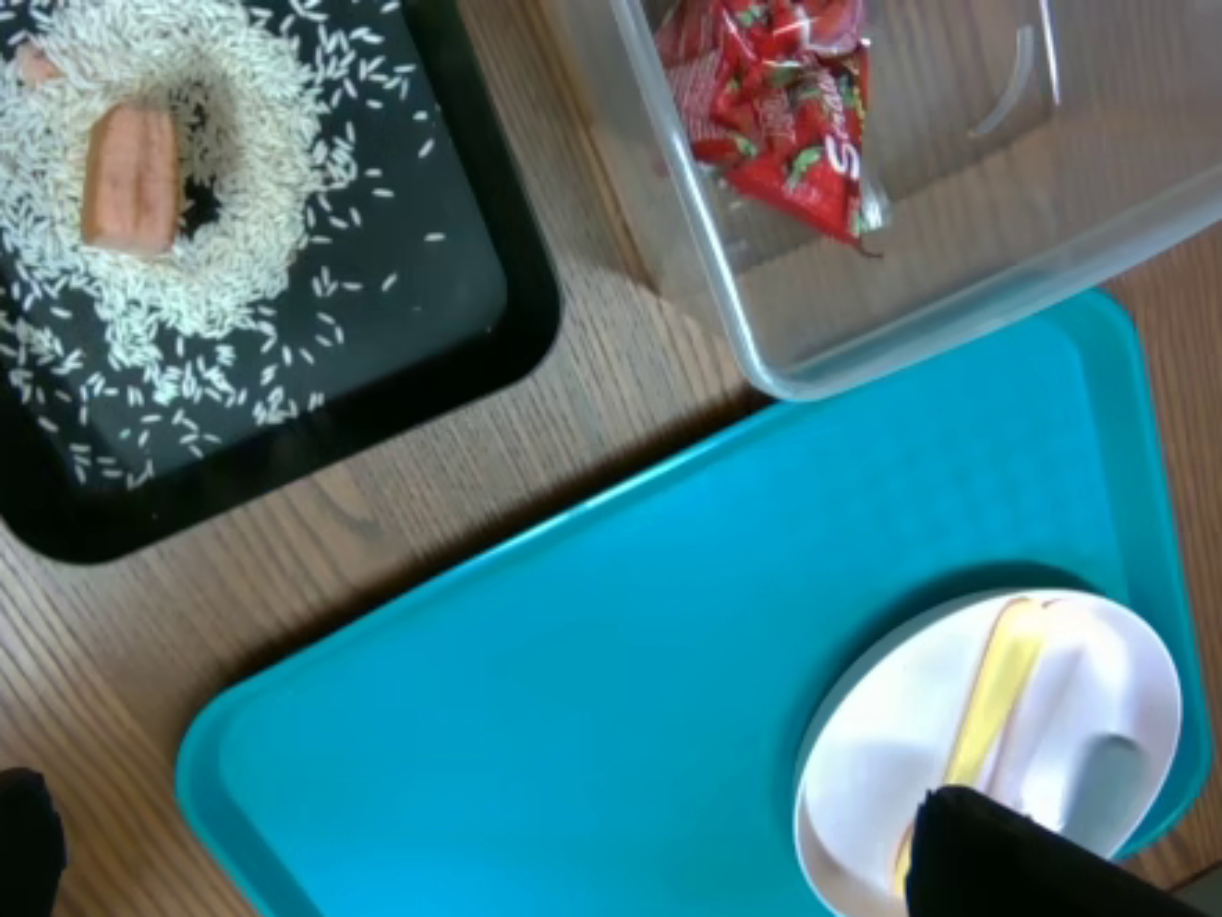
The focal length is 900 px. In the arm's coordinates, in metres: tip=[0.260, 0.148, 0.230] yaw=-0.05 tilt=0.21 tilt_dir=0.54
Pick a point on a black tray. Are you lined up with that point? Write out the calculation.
Black tray: at (408, 372)
Going straight down, the gripper lands at: (371, 374)
Error right in the picture ≈ 0.013 m
Error up in the picture ≈ 0.001 m
Picture right, in the arm's axes = (cos(yaw), sin(yaw)) = (cos(-0.05), sin(-0.05)) = (0.999, -0.050)
Picture up, in the arm's axes = (-sin(yaw), cos(yaw)) = (0.050, 0.999)
Move = error right × picture right + error up × picture up = 0.013 × (0.999, -0.050) + 0.001 × (0.050, 0.999) = (0.013, 0.000) m
Goal = tip + move = (0.260, 0.148) + (0.013, 0.000) = (0.273, 0.148) m
Distance to move = √(0.013² + 0.000²) = 0.013 m
Lined up (within 0.02 m)? 0.013 < 0.02, so yes
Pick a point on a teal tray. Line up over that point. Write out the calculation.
Teal tray: at (489, 788)
Going straight down, the gripper lands at: (371, 374)
Error right in the picture ≈ 0.044 m
Error up in the picture ≈ -0.180 m
Picture right, in the arm's axes = (cos(yaw), sin(yaw)) = (cos(-0.05), sin(-0.05)) = (0.999, -0.050)
Picture up, in the arm's axes = (-sin(yaw), cos(yaw)) = (0.050, 0.999)
Move = error right × picture right + error up × picture up = 0.044 × (0.999, -0.050) + (-0.180) × (0.050, 0.999) = (0.035, -0.182) m
Goal = tip + move = (0.260, 0.148) + (0.035, -0.182) = (0.295, -0.034) m
Distance to move = √(0.035² + (-0.182)²) = 0.185 m
Lined up already (within 0.02 m)? 0.185 ≥ 0.02, so no
